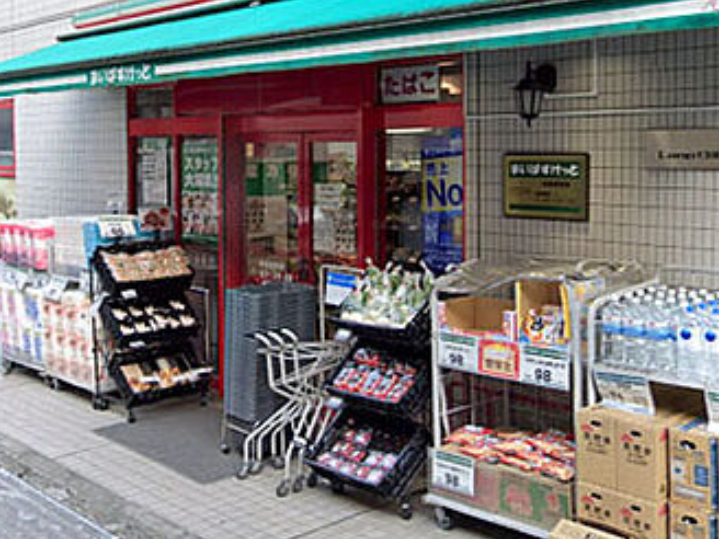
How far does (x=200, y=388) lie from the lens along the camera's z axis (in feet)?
29.7

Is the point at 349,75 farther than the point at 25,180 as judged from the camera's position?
No

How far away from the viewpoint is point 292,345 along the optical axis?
707 centimetres

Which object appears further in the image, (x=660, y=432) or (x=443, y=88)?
(x=443, y=88)

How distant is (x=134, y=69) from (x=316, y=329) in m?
2.63

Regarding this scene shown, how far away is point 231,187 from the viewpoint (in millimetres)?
9116

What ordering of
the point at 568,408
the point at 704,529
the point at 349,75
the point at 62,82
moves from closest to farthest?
the point at 704,529, the point at 568,408, the point at 349,75, the point at 62,82

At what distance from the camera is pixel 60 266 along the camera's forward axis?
31.0 ft

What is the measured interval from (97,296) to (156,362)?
822 mm

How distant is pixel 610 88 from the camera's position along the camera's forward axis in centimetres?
570

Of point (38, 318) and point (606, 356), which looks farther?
point (38, 318)

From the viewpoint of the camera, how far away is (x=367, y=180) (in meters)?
7.53

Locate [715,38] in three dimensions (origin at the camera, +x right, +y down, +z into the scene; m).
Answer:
(2.09, -1.36, 5.11)

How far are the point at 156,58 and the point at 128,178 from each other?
10.8 ft

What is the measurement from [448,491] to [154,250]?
443 centimetres

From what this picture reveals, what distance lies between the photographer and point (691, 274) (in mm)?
5416

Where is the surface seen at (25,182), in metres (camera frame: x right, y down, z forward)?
(-4.36, -1.17, 12.66)

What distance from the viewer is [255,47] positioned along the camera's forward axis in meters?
6.36

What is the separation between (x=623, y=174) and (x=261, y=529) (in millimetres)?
3201

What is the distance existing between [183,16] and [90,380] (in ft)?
11.7

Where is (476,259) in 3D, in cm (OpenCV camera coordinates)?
(82, -7, 636)

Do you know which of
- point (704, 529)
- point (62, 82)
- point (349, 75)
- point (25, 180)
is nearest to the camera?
point (704, 529)

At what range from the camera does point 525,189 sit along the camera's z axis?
20.6 feet
